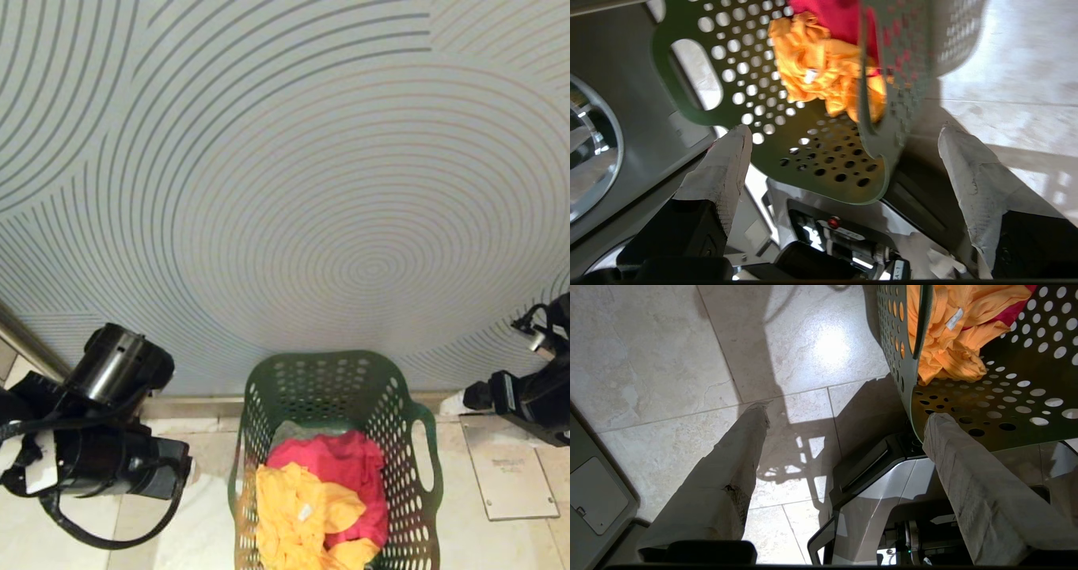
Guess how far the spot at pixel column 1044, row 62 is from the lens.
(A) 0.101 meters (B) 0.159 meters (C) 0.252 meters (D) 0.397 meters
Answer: D
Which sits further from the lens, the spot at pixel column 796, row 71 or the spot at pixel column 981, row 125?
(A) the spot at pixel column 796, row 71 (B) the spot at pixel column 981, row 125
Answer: B
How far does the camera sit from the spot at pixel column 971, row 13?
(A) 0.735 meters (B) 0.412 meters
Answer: B
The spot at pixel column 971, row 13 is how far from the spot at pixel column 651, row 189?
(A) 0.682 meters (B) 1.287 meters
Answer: B
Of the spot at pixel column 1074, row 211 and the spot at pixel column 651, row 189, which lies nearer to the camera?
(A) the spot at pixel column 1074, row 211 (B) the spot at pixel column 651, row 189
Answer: A
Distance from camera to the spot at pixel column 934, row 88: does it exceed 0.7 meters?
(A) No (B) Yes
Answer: A
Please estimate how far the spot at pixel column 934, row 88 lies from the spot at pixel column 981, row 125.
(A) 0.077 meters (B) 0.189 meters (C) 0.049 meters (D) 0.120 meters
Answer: D
